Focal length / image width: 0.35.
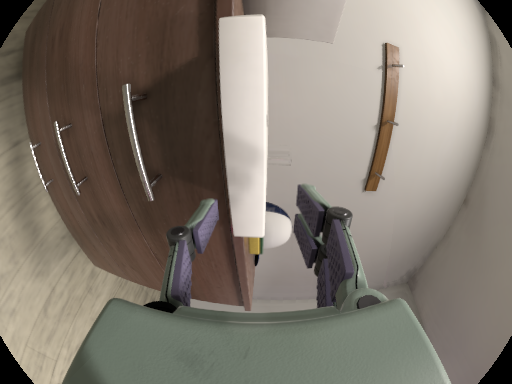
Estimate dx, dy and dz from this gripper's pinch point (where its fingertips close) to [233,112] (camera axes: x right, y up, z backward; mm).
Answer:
(-19, 84, -4)

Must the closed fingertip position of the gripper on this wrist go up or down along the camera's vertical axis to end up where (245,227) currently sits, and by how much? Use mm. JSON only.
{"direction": "down", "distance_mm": 20}

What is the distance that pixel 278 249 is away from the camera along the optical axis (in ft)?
3.340

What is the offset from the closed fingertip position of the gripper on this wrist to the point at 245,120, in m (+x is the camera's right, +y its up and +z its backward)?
(-0.009, 0.078, -0.007)

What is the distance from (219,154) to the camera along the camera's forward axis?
0.233m

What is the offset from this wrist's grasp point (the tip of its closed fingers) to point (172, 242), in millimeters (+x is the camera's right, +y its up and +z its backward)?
(-46, -8, 42)

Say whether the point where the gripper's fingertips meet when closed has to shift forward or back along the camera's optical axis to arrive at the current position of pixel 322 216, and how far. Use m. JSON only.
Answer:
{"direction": "back", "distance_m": 0.036}

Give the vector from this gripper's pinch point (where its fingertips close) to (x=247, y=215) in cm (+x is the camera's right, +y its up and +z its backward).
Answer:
(-1.0, -0.5, -5.9)

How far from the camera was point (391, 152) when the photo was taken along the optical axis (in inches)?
25.48

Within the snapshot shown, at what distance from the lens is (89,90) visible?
0.174 meters

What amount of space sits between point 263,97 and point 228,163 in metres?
0.066

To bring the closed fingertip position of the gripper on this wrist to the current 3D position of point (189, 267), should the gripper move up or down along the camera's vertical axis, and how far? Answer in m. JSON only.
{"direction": "down", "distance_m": 0.019}

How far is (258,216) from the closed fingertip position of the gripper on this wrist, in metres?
0.059

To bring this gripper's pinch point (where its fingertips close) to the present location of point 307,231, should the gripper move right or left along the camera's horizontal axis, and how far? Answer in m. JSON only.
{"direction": "right", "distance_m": 0.035}

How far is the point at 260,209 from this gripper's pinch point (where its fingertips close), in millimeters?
53

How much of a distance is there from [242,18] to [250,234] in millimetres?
216

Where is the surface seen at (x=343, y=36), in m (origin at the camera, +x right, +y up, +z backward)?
(0.330, 0.587, -0.424)

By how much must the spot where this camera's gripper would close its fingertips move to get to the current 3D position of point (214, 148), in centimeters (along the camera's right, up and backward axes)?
(-5.7, 7.9, -10.0)

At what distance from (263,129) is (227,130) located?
0.030 m

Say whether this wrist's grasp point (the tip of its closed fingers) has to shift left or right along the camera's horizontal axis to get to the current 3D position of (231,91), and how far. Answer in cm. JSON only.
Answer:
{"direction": "left", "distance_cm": 2.0}
